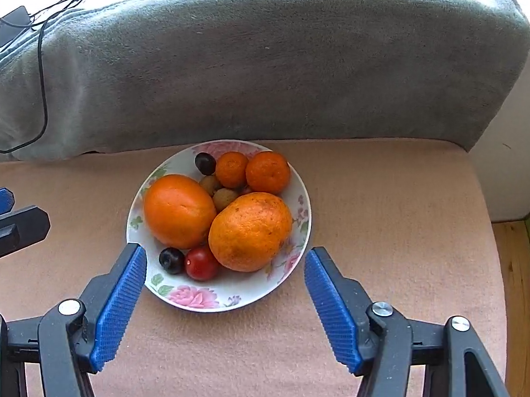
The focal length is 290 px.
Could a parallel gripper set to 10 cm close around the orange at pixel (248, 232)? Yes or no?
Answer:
Yes
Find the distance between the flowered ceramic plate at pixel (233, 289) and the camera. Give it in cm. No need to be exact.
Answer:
24 cm
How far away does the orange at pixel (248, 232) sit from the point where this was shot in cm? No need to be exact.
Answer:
21 cm
